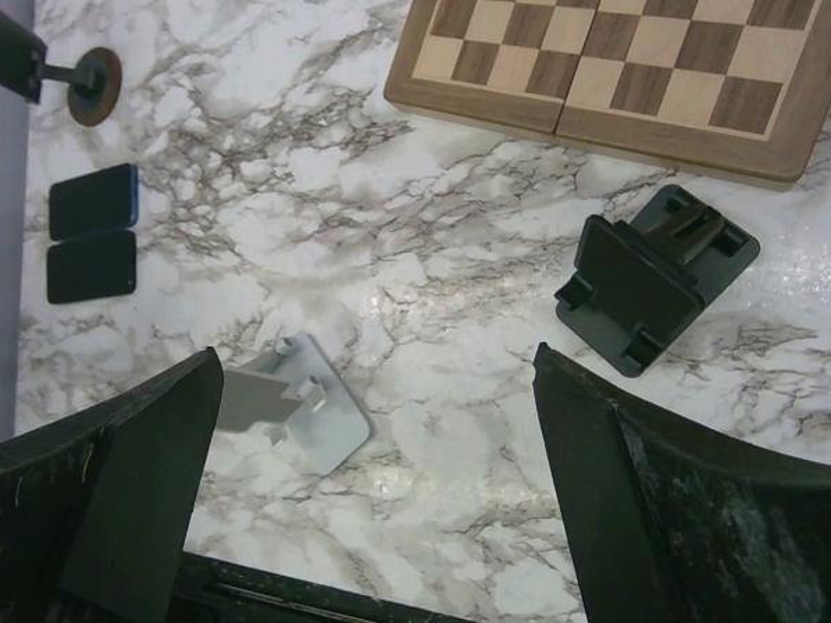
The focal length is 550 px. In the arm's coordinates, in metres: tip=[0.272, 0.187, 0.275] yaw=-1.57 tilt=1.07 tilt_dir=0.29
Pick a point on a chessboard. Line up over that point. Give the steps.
Chessboard: at (680, 60)
Going straight down, the gripper lands at: (562, 360)
Error right in the picture ~ 0.086 m
Error up in the picture ~ 0.183 m
Picture right, in the arm's axes = (cos(yaw), sin(yaw)) = (cos(-1.57), sin(-1.57)) = (0.001, -1.000)
Picture up, in the arm's axes = (-sin(yaw), cos(yaw)) = (1.000, 0.001)
Move = error right * picture right + error up * picture up = 0.086 * (0.001, -1.000) + 0.183 * (1.000, 0.001) = (0.183, -0.086) m
Target = tip + move = (0.272, 0.187) + (0.183, -0.086) = (0.455, 0.101) m
Length of the move = sqrt(0.183**2 + (-0.086)**2) = 0.202 m
Already lined up (within 0.02 m)? 0.202 >= 0.02, so no
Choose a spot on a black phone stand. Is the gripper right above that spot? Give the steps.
Black phone stand: at (652, 271)
Going straight down, the gripper lands at: (562, 360)
Error right in the picture ~ 0.065 m
Error up in the picture ~ 0.041 m
Picture right, in the arm's axes = (cos(yaw), sin(yaw)) = (cos(-1.57), sin(-1.57)) = (0.001, -1.000)
Picture up, in the arm's axes = (-sin(yaw), cos(yaw)) = (1.000, 0.001)
Move = error right * picture right + error up * picture up = 0.065 * (0.001, -1.000) + 0.041 * (1.000, 0.001) = (0.041, -0.065) m
Target = tip + move = (0.272, 0.187) + (0.041, -0.065) = (0.313, 0.122) m
Length of the move = sqrt(0.041**2 + (-0.065)**2) = 0.077 m
Lined up (within 0.02 m)? 0.077 >= 0.02, so no
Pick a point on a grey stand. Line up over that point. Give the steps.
Grey stand: at (288, 390)
Going straight down, the gripper lands at: (562, 360)
Error right in the picture ~ -0.193 m
Error up in the picture ~ -0.021 m
Picture right, in the arm's axes = (cos(yaw), sin(yaw)) = (cos(-1.57), sin(-1.57)) = (0.001, -1.000)
Picture up, in the arm's axes = (-sin(yaw), cos(yaw)) = (1.000, 0.001)
Move = error right * picture right + error up * picture up = -0.193 * (0.001, -1.000) + (-0.021) * (1.000, 0.001) = (-0.021, 0.193) m
Target = tip + move = (0.272, 0.187) + (-0.021, 0.193) = (0.251, 0.380) m
Length of the move = sqrt((-0.021)**2 + 0.193**2) = 0.194 m
Already lined up (within 0.02 m)? 0.194 >= 0.02, so no
